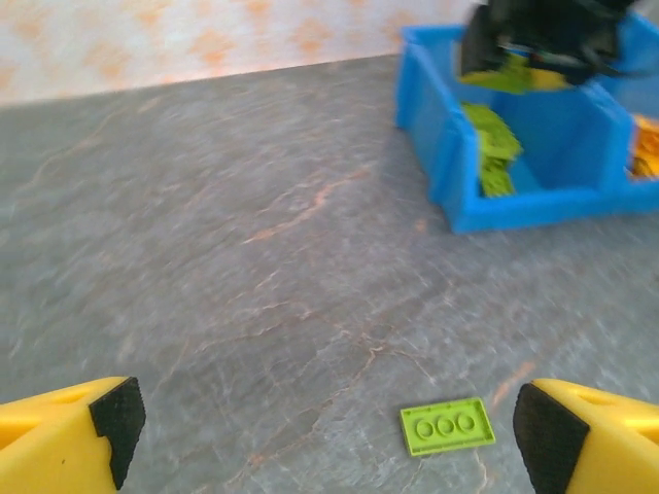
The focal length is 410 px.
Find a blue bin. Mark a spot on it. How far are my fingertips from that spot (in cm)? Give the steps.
Where the fingertips would meet: pixel (329, 397), depth ~ 9.4 cm
Blue bin: pixel (575, 133), depth ~ 41.3 cm
Ahead = object depth - fingertip depth = 41.3 - 9.4 = 31.9 cm
Right of the fingertips ~ 25.7 cm
Down from the fingertips ~ -15.3 cm
Straight-line distance = sqrt(ahead**2 + right**2 + down**2) = sqrt(31.9**2 + 25.7**2 + (-15.3)**2) = 43.7 cm
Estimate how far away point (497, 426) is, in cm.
31.0
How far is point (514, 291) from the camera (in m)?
0.383
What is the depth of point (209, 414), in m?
0.311
